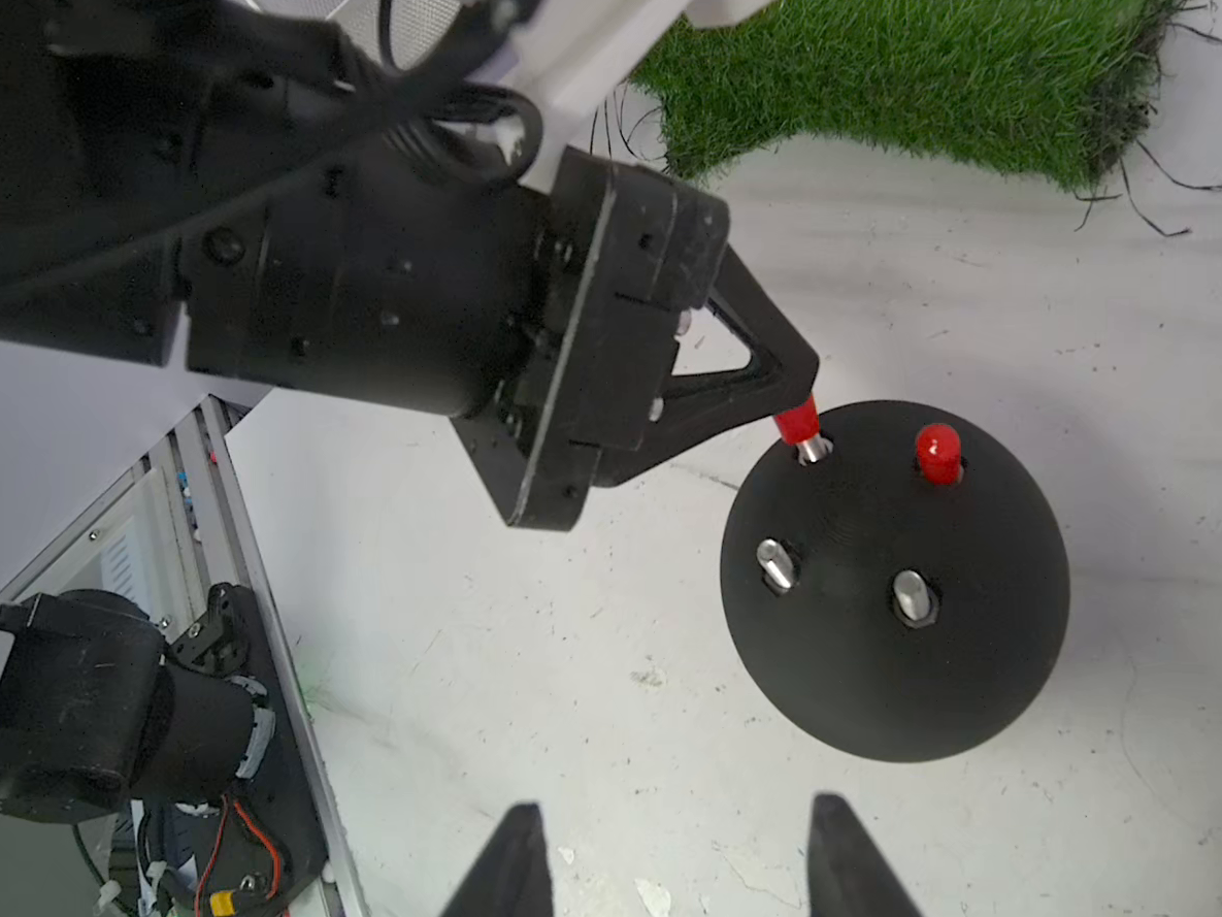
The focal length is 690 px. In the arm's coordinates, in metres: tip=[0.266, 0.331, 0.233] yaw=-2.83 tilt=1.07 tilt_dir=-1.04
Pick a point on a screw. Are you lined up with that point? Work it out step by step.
Screw: at (221, 242)
Spot straight below the gripper: (875, 891)
Offset right in the image ≈ -0.057 m
Offset up in the image ≈ 0.076 m
Image right, in the arm's axes = (cos(yaw), sin(yaw)) = (cos(-2.83), sin(-2.83)) = (-0.952, -0.307)
Image up, in the arm's axes = (-sin(yaw), cos(yaw)) = (0.307, -0.952)
Move = offset right × image right + offset up × image up = -0.057 × (-0.952, -0.307) + 0.076 × (0.307, -0.952) = (0.078, -0.055) m
Target = tip + move = (0.266, 0.331) + (0.078, -0.055) = (0.344, 0.276) m
Length of the move = √(0.078² + (-0.055)²) = 0.095 m
Lined up (within 0.02 m)? 0.095 ≥ 0.02, so no
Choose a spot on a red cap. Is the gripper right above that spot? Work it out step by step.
Red cap: at (936, 445)
Spot straight below the gripper: (875, 891)
Offset right in the image ≈ 0.049 m
Offset up in the image ≈ 0.099 m
Image right, in the arm's axes = (cos(yaw), sin(yaw)) = (cos(-2.83), sin(-2.83)) = (-0.952, -0.307)
Image up, in the arm's axes = (-sin(yaw), cos(yaw)) = (0.307, -0.952)
Move = offset right × image right + offset up × image up = 0.049 × (-0.952, -0.307) + 0.099 × (0.307, -0.952) = (-0.016, -0.109) m
Target = tip + move = (0.266, 0.331) + (-0.016, -0.109) = (0.250, 0.222) m
Length of the move = √((-0.016)² + (-0.109)²) = 0.110 m
Lined up (within 0.02 m)? 0.110 ≥ 0.02, so no
